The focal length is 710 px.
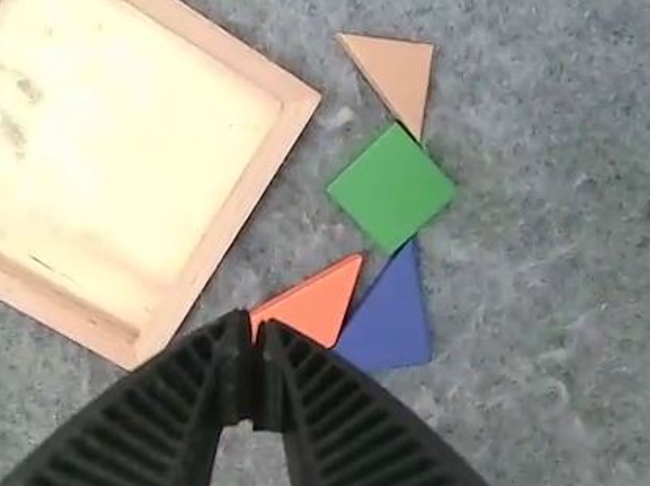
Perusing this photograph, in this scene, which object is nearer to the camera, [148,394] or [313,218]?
[148,394]

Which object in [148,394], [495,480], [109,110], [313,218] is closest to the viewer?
[148,394]

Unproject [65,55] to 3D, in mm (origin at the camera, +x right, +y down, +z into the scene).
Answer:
(-93, -67, 248)

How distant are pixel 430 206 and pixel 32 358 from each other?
0.162 meters

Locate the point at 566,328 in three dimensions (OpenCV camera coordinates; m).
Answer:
(0.098, 0.035, 0.299)

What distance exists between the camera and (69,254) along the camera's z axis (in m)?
0.260

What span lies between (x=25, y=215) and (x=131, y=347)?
6.2cm

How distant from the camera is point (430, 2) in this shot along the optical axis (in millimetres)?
267

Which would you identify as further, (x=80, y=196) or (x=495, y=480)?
(x=495, y=480)

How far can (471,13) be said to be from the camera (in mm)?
270

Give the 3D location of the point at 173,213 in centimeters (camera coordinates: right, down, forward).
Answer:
(-5.7, -1.1, 26.3)

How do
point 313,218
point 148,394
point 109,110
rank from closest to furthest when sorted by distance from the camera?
point 148,394 < point 109,110 < point 313,218

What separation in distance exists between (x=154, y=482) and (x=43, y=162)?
193 mm

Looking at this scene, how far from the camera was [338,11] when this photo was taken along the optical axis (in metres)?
0.263

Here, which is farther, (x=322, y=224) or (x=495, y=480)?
(x=495, y=480)

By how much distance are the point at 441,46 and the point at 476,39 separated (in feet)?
0.045

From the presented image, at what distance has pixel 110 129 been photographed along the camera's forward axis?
0.837ft

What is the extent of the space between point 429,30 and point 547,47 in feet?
0.154

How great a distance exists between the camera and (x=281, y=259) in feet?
0.904

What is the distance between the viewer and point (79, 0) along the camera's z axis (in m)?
0.245

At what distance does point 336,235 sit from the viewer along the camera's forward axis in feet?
0.911

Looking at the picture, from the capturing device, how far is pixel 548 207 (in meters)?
0.289
